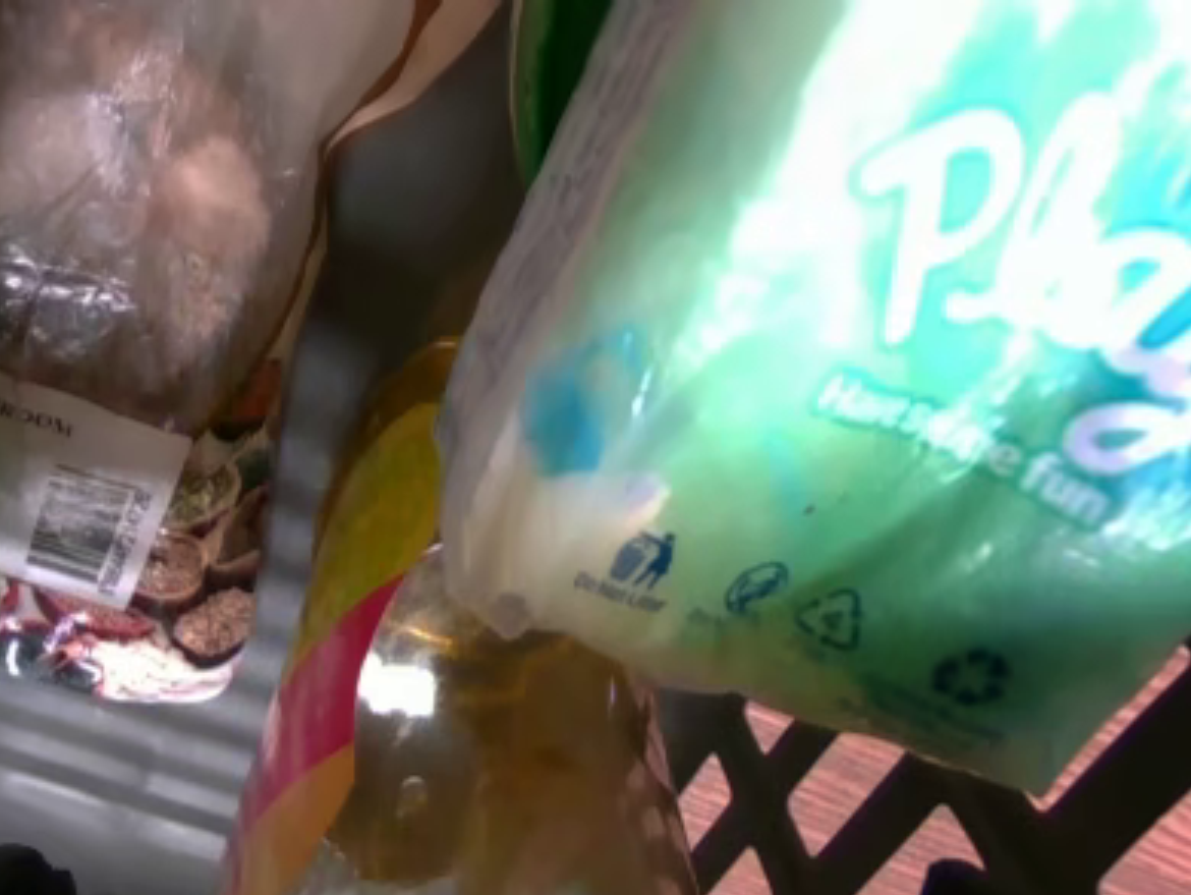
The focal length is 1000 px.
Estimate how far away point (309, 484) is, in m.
0.18
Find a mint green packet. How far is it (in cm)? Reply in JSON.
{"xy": [969, 316], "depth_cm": 5.4}
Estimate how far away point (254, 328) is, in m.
0.14
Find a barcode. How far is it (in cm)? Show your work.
Position in the image: (87, 502)
Opposite edges: (42, 514), (117, 537)
Span in pixels = sqrt((117 - 42)^2 + (537 - 514)^2) = 78 px
Actual span: about 1.2 cm
Distance from the camera = focal length * actual span / span in pixels = 1000 * 1.2 / 78 = 15.4 cm
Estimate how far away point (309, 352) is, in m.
0.17
